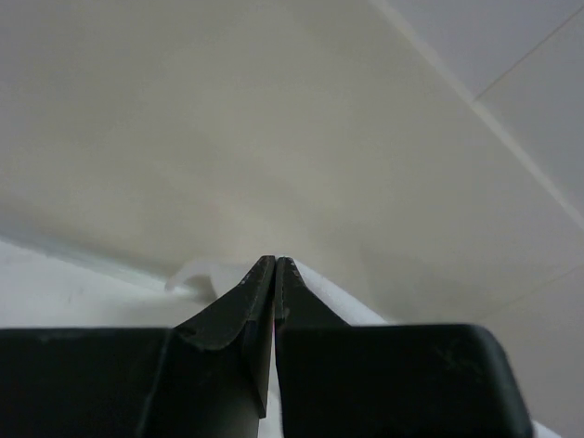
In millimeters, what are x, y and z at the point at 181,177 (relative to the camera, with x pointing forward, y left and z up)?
(499, 153, 57)

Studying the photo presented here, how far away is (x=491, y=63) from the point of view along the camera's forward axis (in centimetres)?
46.0

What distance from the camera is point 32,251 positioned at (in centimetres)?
52.1

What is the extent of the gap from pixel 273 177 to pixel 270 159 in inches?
1.30

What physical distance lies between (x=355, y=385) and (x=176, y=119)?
0.45 metres

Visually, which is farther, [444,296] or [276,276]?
[444,296]

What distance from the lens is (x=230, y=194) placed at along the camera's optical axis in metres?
0.53

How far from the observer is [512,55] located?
0.46 metres

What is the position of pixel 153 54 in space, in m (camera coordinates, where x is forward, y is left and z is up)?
(0.377, 0.145, 0.172)

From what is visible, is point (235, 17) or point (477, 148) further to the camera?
point (477, 148)

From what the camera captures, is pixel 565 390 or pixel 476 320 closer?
pixel 565 390

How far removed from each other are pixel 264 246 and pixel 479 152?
36.4 centimetres

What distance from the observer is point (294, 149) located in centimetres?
48.2

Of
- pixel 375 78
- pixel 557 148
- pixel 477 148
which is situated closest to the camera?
pixel 375 78

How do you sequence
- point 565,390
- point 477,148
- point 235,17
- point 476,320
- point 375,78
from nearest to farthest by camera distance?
point 235,17, point 375,78, point 477,148, point 565,390, point 476,320

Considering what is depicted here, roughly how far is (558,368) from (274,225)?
2.196ft

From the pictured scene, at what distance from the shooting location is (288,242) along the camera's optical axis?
622mm

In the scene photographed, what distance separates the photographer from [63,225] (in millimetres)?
546

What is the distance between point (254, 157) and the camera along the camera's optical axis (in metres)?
0.49

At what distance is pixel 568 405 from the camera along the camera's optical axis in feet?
2.33

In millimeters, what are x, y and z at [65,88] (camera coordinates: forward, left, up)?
(395, 251, 144)

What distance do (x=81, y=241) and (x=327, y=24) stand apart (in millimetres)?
485

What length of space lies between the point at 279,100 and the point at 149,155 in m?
0.18
